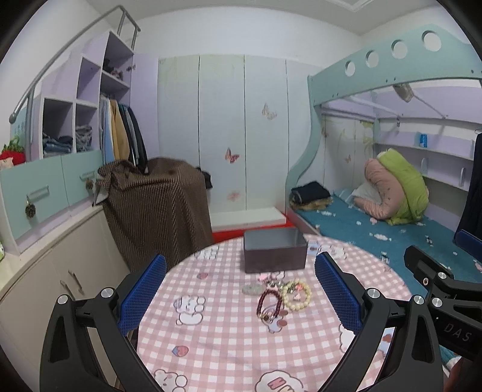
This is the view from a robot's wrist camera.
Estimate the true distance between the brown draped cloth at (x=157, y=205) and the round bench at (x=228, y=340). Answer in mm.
743mm
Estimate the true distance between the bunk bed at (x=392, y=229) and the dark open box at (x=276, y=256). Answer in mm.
1239mm
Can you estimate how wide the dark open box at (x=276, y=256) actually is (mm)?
144mm
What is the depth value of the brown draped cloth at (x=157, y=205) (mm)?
836mm
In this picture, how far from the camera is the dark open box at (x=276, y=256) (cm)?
39.5cm
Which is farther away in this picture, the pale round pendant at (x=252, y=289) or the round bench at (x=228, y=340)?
the pale round pendant
